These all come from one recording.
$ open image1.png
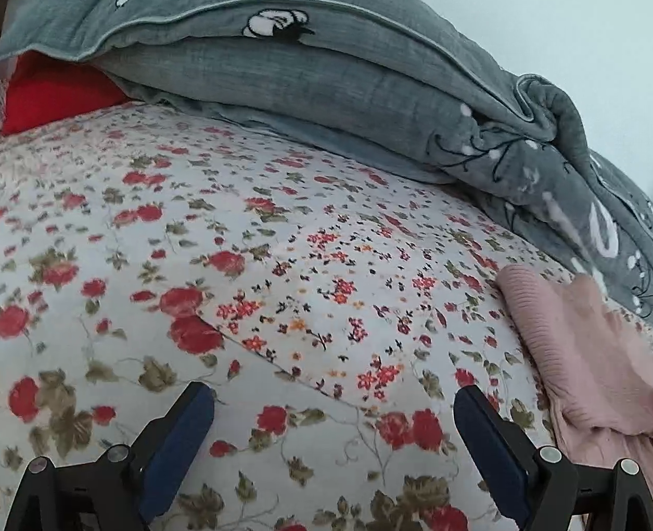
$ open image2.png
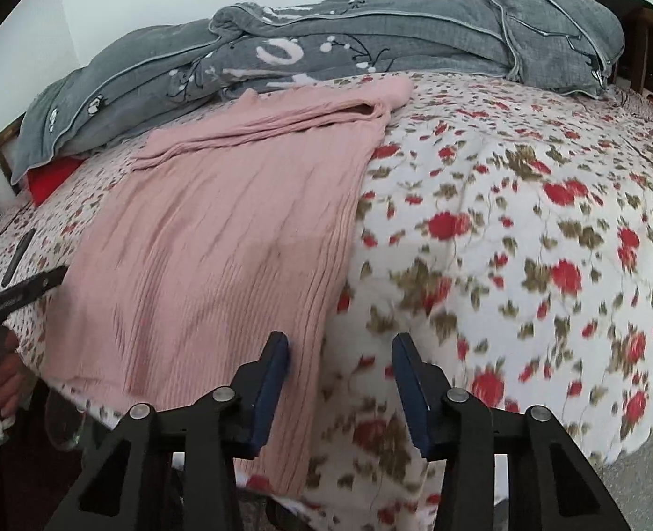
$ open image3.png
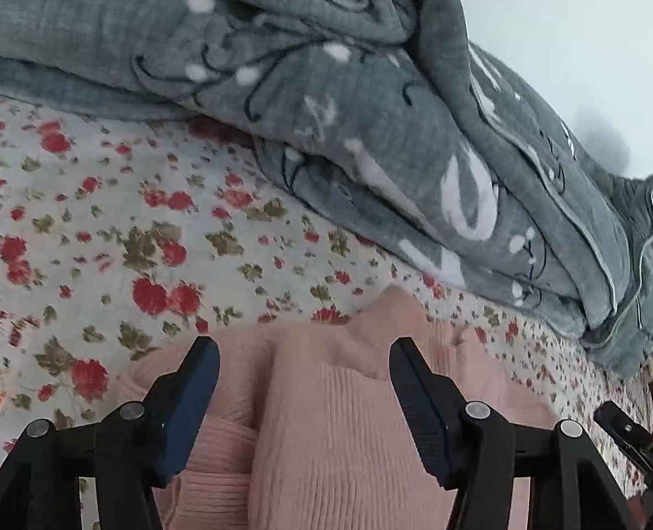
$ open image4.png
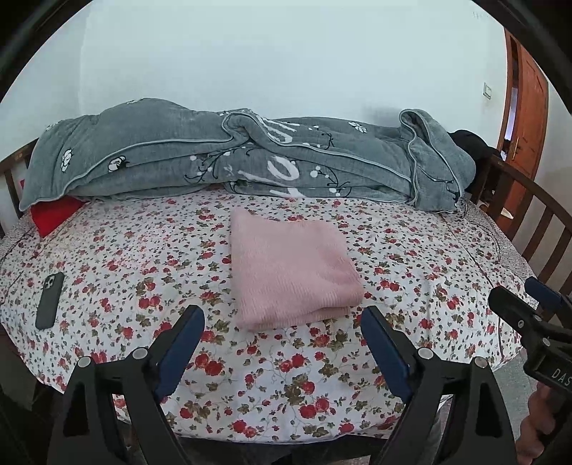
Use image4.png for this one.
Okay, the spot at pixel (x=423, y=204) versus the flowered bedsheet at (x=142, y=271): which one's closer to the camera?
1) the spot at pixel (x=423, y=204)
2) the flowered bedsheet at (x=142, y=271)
2) the flowered bedsheet at (x=142, y=271)
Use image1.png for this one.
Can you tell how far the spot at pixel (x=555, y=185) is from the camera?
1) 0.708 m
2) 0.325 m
2) 0.325 m
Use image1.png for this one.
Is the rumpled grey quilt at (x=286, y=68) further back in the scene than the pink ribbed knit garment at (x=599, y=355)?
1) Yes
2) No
1) Yes
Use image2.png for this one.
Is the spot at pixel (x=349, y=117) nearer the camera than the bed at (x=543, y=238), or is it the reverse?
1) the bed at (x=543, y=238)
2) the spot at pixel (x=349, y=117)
1) the bed at (x=543, y=238)
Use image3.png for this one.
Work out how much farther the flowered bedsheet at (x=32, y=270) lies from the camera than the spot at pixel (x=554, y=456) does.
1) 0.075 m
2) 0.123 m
1) 0.075 m
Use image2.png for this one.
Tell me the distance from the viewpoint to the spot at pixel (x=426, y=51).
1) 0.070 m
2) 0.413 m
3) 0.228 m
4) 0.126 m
2) 0.413 m
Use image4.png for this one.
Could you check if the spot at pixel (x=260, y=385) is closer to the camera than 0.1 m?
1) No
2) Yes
1) No
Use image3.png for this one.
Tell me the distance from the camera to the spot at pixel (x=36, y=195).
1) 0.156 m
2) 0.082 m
1) 0.156 m
